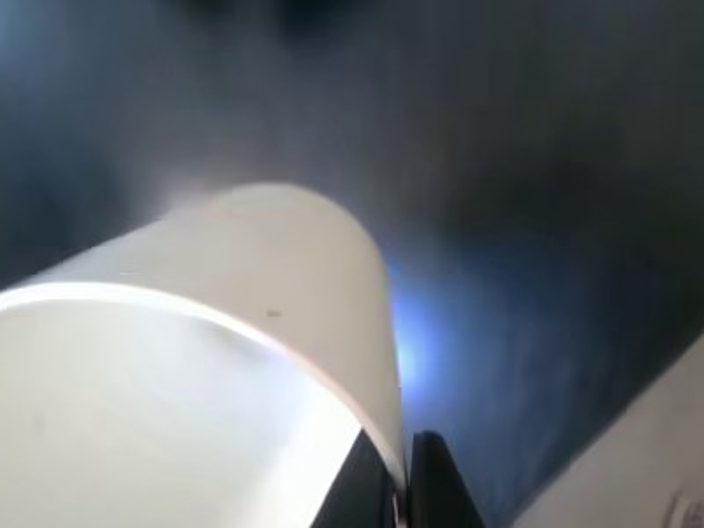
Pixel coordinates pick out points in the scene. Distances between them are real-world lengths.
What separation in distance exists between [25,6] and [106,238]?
0.12 m

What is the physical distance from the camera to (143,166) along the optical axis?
0.981 ft

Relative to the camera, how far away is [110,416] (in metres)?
0.11

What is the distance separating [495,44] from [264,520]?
219 millimetres

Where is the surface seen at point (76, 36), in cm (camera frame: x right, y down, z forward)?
(-13.8, -11.5, 29.9)

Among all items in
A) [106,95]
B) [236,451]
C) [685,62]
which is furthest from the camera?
[106,95]

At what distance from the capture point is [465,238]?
0.27m

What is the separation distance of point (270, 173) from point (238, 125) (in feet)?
0.09

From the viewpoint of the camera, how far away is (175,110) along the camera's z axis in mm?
293

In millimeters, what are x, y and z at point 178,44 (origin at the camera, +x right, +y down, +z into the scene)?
(-85, -108, 290)

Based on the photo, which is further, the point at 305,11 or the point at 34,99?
the point at 34,99

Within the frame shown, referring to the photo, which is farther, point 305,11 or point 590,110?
point 305,11

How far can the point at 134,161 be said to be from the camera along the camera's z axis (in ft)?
0.98

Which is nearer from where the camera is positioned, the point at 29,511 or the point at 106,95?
the point at 29,511

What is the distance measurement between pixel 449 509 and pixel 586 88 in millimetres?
227

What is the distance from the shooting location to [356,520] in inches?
2.74

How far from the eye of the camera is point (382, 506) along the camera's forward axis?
7.5 centimetres

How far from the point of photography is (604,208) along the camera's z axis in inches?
9.96

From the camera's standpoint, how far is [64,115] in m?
0.30

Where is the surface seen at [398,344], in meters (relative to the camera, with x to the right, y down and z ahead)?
(0.023, 0.039, 0.281)

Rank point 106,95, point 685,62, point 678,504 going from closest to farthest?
point 685,62, point 678,504, point 106,95

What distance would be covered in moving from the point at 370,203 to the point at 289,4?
4.01 inches

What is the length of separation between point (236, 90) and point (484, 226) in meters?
0.14
